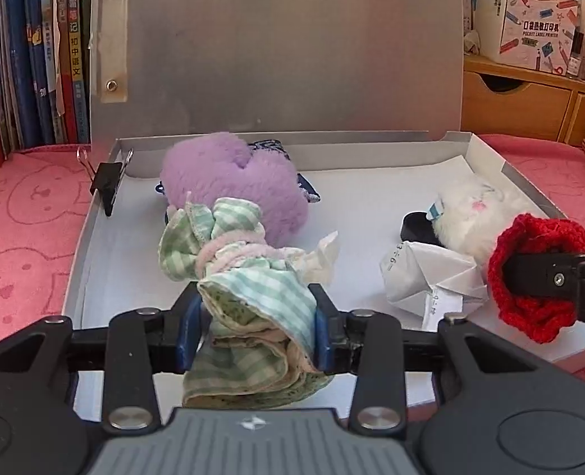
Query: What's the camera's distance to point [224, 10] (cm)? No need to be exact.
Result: 29 centimeters
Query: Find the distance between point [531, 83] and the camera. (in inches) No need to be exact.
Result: 15 inches
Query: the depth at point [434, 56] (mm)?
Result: 329 millimeters
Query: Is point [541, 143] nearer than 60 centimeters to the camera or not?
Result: yep
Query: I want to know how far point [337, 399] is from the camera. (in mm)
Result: 164 millimeters
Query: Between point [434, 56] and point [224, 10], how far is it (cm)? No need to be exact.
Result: 18 centimeters
